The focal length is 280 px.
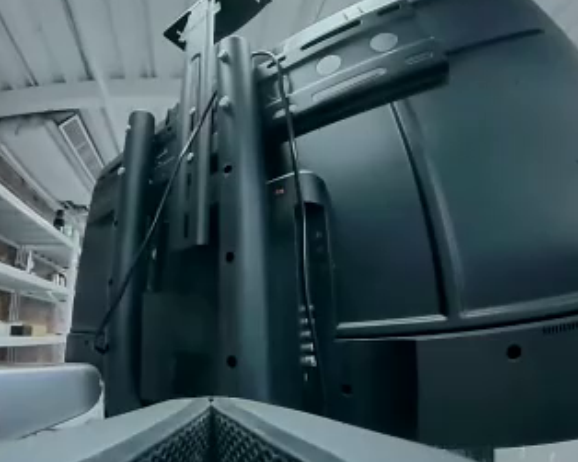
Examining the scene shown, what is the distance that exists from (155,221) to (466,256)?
0.391 meters

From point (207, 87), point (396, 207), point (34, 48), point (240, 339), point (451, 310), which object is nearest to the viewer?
point (240, 339)

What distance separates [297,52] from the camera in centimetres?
34.8

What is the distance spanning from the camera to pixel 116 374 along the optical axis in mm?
287

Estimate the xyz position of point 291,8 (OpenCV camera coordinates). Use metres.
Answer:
(0.087, -1.381, 1.544)

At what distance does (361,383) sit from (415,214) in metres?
0.186

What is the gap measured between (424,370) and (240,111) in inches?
12.54

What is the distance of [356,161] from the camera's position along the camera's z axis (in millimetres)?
365

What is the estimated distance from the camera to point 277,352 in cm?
23.3

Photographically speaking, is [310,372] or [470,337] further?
[310,372]

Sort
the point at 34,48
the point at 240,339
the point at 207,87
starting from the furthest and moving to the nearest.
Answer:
the point at 34,48 → the point at 207,87 → the point at 240,339

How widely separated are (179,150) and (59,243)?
7.569ft

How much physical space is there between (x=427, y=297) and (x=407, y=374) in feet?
0.259

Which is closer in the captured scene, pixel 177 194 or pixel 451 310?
pixel 451 310

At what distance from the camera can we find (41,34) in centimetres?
115.4

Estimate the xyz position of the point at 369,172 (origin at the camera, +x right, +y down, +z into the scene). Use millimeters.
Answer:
(100, -73, 353)

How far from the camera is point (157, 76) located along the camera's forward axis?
179.6cm

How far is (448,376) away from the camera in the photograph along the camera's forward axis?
22.4cm

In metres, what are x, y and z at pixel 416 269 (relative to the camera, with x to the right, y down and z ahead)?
(0.135, 0.038, 0.292)

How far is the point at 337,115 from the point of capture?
1.025 feet

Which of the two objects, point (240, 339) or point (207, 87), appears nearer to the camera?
point (240, 339)

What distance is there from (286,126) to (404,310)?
0.787 ft

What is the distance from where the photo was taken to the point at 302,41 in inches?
13.73
